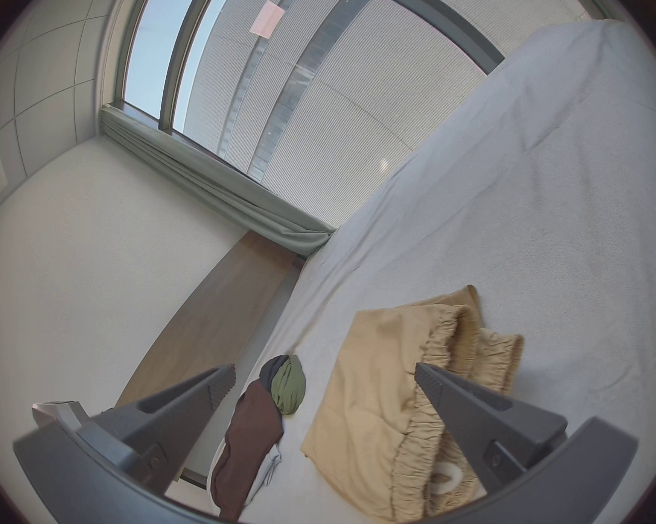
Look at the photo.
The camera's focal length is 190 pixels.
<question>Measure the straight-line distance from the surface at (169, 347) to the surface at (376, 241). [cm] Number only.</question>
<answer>100.7</answer>
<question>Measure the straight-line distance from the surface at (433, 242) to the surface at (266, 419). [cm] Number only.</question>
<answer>52.0</answer>
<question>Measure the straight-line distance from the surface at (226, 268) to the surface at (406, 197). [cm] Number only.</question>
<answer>103.1</answer>
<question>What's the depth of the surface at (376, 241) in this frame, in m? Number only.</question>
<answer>0.539</answer>
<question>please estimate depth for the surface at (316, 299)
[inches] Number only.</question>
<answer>26.6</answer>
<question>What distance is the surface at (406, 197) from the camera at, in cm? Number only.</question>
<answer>53.6</answer>
